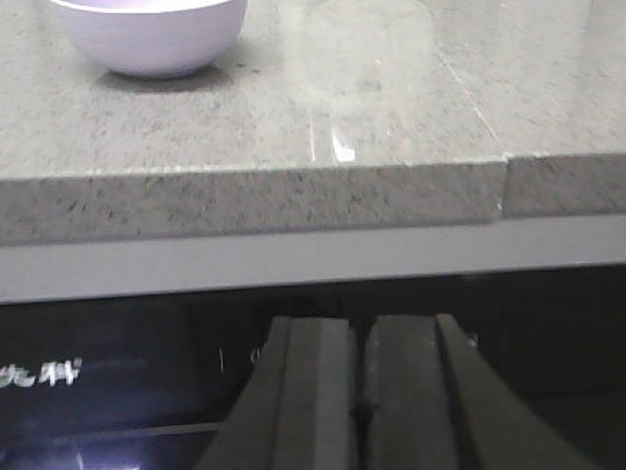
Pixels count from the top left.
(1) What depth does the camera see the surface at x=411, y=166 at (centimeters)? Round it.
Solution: 39
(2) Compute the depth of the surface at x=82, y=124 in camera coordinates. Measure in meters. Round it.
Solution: 0.44
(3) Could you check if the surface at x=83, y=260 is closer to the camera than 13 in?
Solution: Nope.
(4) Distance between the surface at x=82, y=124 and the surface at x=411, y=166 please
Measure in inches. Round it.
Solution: 8
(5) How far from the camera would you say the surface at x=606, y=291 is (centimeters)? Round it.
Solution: 47
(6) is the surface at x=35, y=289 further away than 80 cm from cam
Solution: Nope.
